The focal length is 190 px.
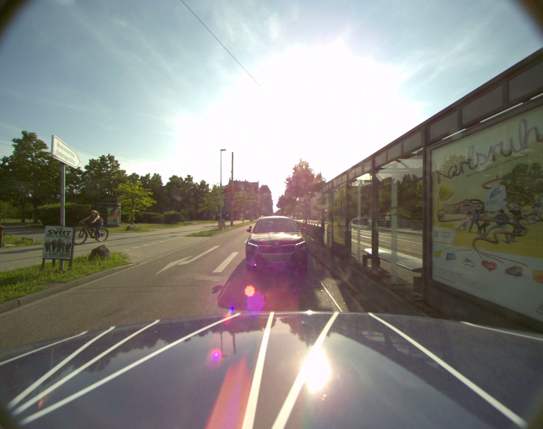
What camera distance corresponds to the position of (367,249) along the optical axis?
814 cm

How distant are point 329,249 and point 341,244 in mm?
1062

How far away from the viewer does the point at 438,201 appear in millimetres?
2388

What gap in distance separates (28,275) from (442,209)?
913cm

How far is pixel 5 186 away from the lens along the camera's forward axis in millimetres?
27173

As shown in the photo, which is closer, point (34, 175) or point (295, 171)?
point (295, 171)

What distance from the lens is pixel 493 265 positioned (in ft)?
5.84

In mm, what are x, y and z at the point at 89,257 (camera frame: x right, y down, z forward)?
(-6200, 1370, 6451)

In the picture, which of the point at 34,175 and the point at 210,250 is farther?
the point at 34,175

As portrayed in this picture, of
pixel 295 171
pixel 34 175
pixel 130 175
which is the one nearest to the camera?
pixel 295 171

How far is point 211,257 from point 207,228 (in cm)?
1639

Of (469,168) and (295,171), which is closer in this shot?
(469,168)

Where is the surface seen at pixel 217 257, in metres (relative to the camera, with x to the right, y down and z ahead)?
(-2.26, 1.69, 7.86)

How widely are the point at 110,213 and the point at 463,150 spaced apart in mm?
25874

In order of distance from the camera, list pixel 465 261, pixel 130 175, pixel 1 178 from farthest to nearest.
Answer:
pixel 130 175, pixel 1 178, pixel 465 261

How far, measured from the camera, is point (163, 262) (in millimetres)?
7150

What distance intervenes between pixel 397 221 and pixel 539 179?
179 cm

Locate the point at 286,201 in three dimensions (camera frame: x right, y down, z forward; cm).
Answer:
(234, -266, 3323)

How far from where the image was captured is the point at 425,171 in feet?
8.37

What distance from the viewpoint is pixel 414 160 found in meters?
2.76

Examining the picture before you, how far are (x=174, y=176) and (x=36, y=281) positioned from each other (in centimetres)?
5314

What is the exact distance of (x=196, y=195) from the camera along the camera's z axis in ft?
183

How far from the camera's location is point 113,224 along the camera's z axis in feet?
65.3
